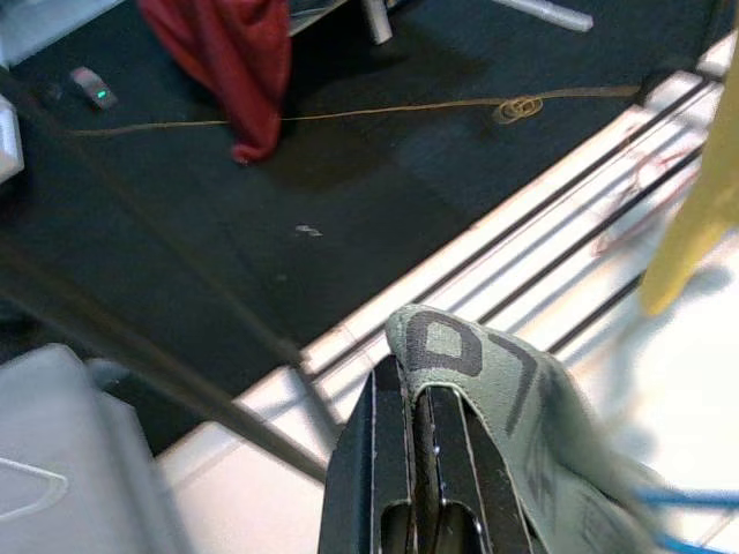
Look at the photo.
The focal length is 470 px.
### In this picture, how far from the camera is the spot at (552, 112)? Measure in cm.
around 114.9 centimeters

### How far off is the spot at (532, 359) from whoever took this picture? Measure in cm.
around 13.1 centimeters

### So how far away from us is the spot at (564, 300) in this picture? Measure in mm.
around 889 millimeters

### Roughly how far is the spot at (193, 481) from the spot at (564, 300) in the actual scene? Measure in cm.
around 78.0 centimeters

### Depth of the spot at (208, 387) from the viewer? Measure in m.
around 0.305 meters

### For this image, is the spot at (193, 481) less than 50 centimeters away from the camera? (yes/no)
no

